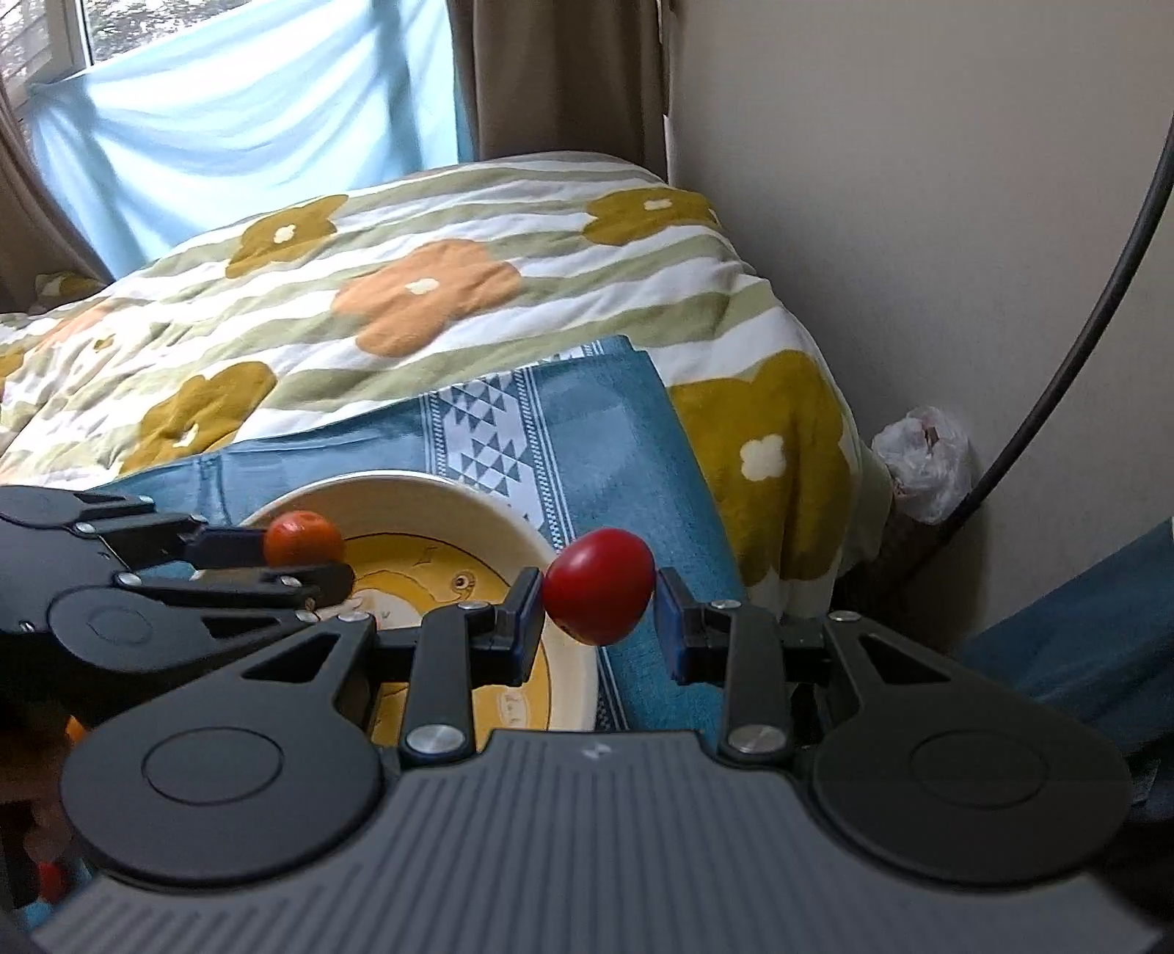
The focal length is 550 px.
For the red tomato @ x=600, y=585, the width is 3 centimetres.
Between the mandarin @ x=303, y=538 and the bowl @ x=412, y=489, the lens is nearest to the mandarin.
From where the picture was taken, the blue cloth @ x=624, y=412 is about 31 centimetres away.
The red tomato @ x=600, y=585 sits 13 centimetres from the camera.
